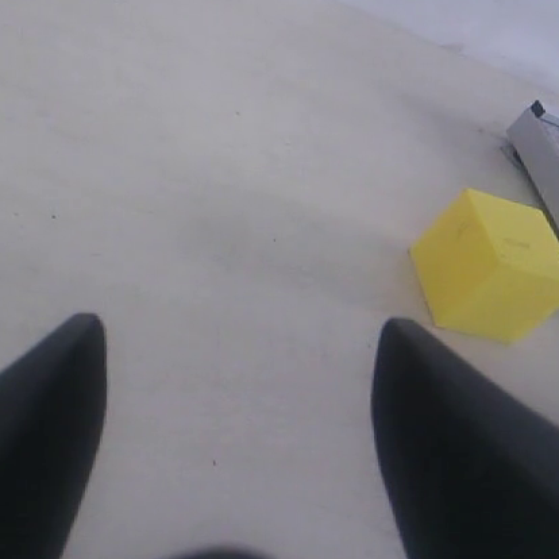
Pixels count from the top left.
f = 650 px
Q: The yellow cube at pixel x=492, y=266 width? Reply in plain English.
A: It measures about 9 cm.
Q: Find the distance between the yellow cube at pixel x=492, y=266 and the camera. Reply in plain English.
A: It's roughly 35 cm from the lens.
